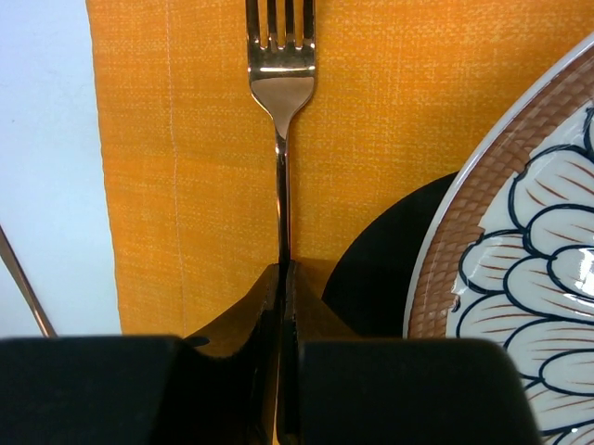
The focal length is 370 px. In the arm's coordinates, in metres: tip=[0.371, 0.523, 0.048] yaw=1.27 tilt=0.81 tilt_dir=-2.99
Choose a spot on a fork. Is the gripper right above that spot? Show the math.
Fork: at (281, 69)
Spot straight below the gripper: (293, 268)
Error right in the image ≈ 0.004 m
Error up in the image ≈ 0.076 m
Image right, in the arm's axes = (cos(yaw), sin(yaw)) = (cos(1.27), sin(1.27)) = (0.296, 0.955)
Image up, in the arm's axes = (-sin(yaw), cos(yaw)) = (-0.955, 0.296)
Move = error right * image right + error up * image up = 0.004 * (0.296, 0.955) + 0.076 * (-0.955, 0.296) = (-0.071, 0.026) m
Target = tip + move = (0.371, 0.523) + (-0.071, 0.026) = (0.300, 0.549) m
Length of the move = sqrt((-0.071)^2 + 0.026^2) = 0.076 m
Lined up (within 0.02 m)? 0.076 >= 0.02, so no
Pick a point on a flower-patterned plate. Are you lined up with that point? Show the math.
Flower-patterned plate: at (504, 273)
Spot straight below the gripper: (293, 268)
Error right in the image ≈ 0.077 m
Error up in the image ≈ 0.010 m
Image right, in the arm's axes = (cos(yaw), sin(yaw)) = (cos(1.27), sin(1.27)) = (0.296, 0.955)
Image up, in the arm's axes = (-sin(yaw), cos(yaw)) = (-0.955, 0.296)
Move = error right * image right + error up * image up = 0.077 * (0.296, 0.955) + 0.010 * (-0.955, 0.296) = (0.013, 0.076) m
Target = tip + move = (0.371, 0.523) + (0.013, 0.076) = (0.384, 0.599) m
Length of the move = sqrt(0.013^2 + 0.076^2) = 0.077 m
Lined up (within 0.02 m)? 0.077 >= 0.02, so no
